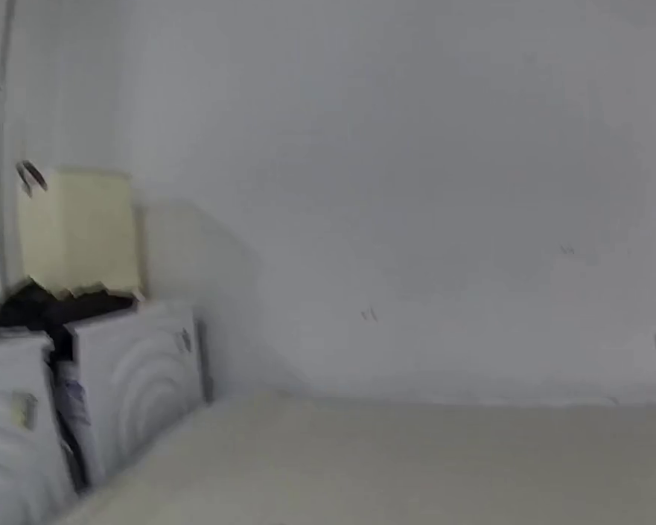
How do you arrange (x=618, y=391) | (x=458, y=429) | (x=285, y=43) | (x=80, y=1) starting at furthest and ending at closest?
1. (x=80, y=1)
2. (x=285, y=43)
3. (x=618, y=391)
4. (x=458, y=429)

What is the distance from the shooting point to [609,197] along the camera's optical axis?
3.801 ft

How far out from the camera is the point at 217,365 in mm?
1564

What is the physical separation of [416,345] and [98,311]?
97.9cm

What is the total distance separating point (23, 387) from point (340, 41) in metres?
1.423

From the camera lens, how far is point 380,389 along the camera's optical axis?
1380 mm

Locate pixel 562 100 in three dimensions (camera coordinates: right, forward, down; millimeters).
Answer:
(747, 1190, -544)

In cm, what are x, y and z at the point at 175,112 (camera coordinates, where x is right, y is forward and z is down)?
(-59.2, 159.3, -62.9)

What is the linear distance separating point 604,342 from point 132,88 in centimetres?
204.9

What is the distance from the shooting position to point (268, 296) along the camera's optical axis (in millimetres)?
1492

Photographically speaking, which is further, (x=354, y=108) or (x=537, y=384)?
(x=354, y=108)

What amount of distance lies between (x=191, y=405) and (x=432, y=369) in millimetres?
828

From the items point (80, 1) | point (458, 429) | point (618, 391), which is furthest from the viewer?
point (80, 1)

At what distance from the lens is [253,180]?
1.497 m

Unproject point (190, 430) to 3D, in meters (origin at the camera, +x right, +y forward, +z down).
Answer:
(-0.358, 1.002, 0.436)

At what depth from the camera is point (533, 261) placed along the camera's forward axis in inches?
48.62

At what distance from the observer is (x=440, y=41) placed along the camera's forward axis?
1.295 m

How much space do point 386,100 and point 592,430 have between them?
1.147 meters

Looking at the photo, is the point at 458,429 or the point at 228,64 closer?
the point at 458,429

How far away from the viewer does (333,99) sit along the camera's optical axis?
55.33 inches

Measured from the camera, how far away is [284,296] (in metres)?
1.476

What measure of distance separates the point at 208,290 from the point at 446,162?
0.967m
